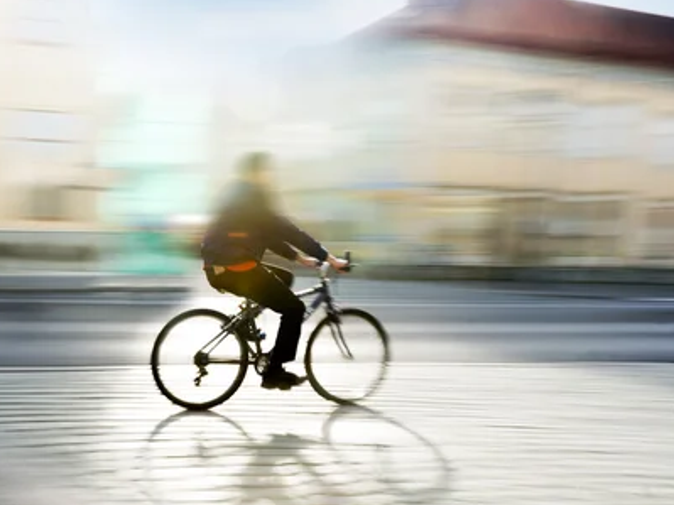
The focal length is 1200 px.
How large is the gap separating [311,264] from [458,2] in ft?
105

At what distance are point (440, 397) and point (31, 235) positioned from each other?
15980 millimetres

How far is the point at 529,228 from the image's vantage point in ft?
121

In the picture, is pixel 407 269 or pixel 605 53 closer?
pixel 407 269

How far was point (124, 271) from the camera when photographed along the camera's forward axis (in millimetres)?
23004

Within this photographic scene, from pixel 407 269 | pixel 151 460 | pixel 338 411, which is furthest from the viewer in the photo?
pixel 407 269

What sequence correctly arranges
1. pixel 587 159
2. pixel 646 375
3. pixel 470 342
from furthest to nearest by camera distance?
1. pixel 587 159
2. pixel 470 342
3. pixel 646 375

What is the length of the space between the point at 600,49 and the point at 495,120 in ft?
14.2

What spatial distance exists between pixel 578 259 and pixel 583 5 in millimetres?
10342

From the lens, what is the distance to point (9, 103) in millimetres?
25230

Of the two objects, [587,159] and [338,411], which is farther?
[587,159]

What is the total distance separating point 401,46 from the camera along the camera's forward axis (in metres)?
37.2

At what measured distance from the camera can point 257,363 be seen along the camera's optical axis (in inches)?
309

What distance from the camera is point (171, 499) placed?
18.2 ft

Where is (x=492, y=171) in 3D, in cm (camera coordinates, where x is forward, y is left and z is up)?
(3735, -483, 252)

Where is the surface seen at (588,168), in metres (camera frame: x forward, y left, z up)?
(38.24, -8.02, 2.69)

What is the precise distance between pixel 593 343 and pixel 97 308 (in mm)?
7199

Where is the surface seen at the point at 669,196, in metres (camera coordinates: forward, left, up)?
(39.28, -10.90, 1.83)

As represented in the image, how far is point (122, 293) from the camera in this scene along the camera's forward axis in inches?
822

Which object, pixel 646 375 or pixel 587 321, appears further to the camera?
pixel 587 321

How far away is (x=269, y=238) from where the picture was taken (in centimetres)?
763

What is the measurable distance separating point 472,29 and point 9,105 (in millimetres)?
16616

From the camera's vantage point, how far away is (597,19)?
4145 cm
